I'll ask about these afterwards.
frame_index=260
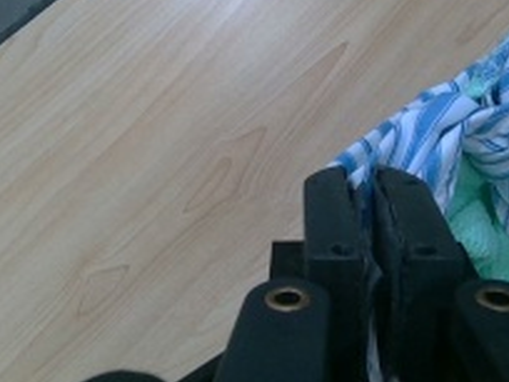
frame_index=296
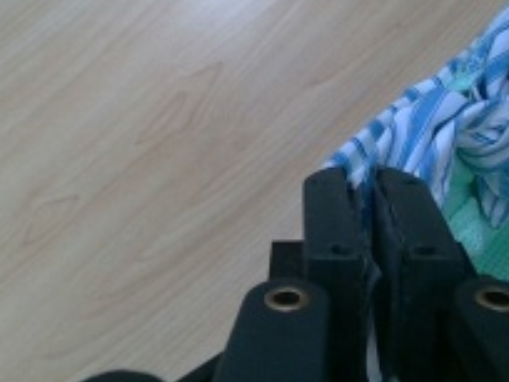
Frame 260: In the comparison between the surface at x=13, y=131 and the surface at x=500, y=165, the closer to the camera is the surface at x=500, y=165.
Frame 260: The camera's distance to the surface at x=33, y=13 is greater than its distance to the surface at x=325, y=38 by 926 mm.
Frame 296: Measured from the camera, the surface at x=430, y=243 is 76 mm away.
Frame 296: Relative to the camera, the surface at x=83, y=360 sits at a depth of 226 mm.
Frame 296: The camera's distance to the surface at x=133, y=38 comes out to 310 mm.
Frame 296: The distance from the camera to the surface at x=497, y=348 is 59 mm.
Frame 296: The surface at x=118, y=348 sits 226 mm from the camera.
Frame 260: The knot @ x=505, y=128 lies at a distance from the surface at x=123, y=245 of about 207 mm.
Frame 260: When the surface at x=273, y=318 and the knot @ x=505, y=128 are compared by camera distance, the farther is the knot @ x=505, y=128.
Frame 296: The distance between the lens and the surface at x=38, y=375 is 228 mm.
